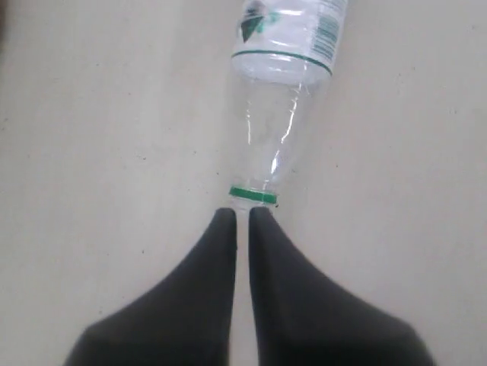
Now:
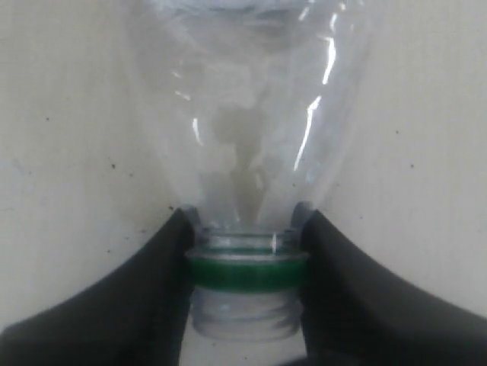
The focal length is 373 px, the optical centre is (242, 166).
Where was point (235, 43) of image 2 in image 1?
[262, 108]
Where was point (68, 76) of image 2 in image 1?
[186, 118]
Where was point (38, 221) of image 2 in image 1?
[167, 181]
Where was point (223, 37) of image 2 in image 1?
[256, 105]
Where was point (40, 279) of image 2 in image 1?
[166, 206]
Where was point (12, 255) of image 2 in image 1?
[155, 194]
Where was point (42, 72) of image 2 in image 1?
[175, 115]
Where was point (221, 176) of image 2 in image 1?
[249, 169]
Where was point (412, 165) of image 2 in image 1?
[343, 173]
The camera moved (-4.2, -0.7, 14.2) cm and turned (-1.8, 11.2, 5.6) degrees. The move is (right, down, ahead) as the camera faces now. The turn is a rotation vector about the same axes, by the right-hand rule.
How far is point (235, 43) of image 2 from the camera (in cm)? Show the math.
Match in image 1: (262, 108)
Lens distortion: small
With the camera's turn undone = (262, 108) rotated by (1.8, -11.2, -5.6) degrees = (182, 97)
Shift in y = 97 - 43 = 54 px
Pixels from centre = 97 - 166 = -69 px
Depth = (focal length × move down - pixels from centre × move ahead) / shift = (373 × (-0.7) - (-69) × 14.2) / 54 = (-261.1 - (-979.8)) / 54 = 718.7 / 54 = 13.3 cm
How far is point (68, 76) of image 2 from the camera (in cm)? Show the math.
Match in image 1: (186, 118)
Lens distortion: small
With the camera's turn undone = (186, 118) rotated by (1.8, -11.2, -5.6) degrees = (102, 113)
Shift in y = 113 - 76 = 37 px
Pixels from centre = 113 - 166 = -53 px
Depth = (focal length × move down - pixels from centre × move ahead) / shift = (373 × (-0.7) - (-53) × 14.2) / 37 = (-261.1 - (-752.6)) / 37 = 491.5 / 37 = 13.3 cm
